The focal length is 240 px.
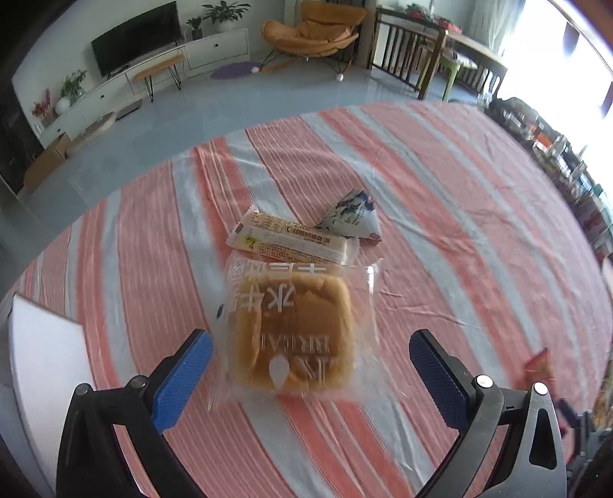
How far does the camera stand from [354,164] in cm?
25.0

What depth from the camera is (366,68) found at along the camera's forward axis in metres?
1.582

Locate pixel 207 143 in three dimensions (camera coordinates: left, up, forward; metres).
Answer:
(0.134, 0.157, 0.260)

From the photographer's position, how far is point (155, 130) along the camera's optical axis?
1139 millimetres

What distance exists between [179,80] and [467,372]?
2.543m

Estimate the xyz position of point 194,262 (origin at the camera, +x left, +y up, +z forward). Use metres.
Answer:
(0.102, 0.001, 0.191)

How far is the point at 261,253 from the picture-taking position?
19.0 cm

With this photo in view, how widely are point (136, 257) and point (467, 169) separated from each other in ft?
1.418

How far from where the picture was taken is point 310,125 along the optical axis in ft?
0.923

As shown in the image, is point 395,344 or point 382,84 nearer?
point 395,344

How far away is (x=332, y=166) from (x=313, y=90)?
1.525 m

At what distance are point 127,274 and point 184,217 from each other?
8.4cm

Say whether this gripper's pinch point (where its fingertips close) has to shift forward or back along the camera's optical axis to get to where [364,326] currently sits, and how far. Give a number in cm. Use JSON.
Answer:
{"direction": "forward", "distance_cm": 4.4}

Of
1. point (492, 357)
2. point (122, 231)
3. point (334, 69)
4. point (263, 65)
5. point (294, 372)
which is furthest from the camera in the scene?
point (334, 69)

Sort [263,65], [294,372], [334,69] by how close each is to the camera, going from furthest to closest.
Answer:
[334,69] → [263,65] → [294,372]

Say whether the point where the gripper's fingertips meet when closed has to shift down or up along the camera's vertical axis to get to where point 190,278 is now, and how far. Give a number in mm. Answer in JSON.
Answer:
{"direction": "up", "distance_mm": 22}

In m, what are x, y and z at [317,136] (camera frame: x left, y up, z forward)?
(-0.010, 0.163, 0.271)

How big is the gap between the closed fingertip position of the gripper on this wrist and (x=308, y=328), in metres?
0.006

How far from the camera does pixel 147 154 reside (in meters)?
1.036

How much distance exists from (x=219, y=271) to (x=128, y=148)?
1633 millimetres

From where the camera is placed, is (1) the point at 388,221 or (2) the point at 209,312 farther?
(1) the point at 388,221

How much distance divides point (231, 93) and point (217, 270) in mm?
1715

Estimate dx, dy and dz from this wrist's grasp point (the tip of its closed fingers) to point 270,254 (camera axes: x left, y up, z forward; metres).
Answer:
(0.031, 0.042, 0.058)

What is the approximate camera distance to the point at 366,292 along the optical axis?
18.6cm

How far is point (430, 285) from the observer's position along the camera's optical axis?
19.1 centimetres

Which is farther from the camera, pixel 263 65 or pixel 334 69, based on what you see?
pixel 334 69

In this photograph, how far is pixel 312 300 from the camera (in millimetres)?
130
